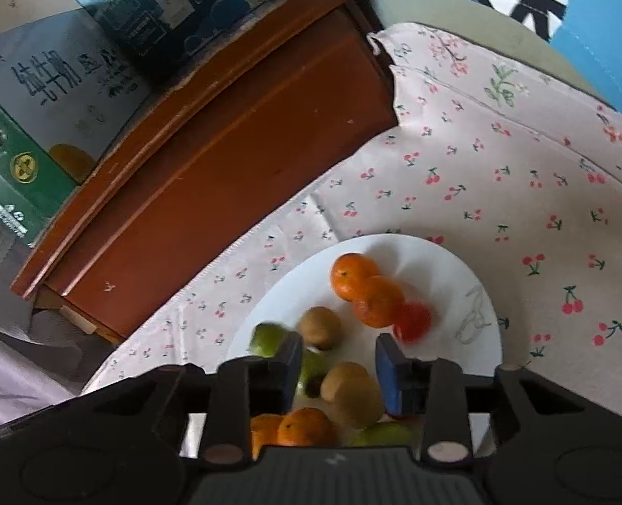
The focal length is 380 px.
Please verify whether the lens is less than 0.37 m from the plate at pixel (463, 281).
yes
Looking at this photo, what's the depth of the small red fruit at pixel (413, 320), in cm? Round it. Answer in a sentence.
The small red fruit at pixel (413, 320) is at a depth of 21 cm.
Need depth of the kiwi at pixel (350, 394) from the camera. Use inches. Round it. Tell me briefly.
The kiwi at pixel (350, 394) sits 7 in from the camera.
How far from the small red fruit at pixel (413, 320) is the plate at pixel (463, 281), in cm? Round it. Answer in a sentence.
Measured point to point, the plate at pixel (463, 281) and the small red fruit at pixel (413, 320) are 4 cm apart.
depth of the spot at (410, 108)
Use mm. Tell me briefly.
The spot at (410, 108) sits 327 mm from the camera.
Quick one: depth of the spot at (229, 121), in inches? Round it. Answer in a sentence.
The spot at (229, 121) lies at roughly 13 in from the camera.
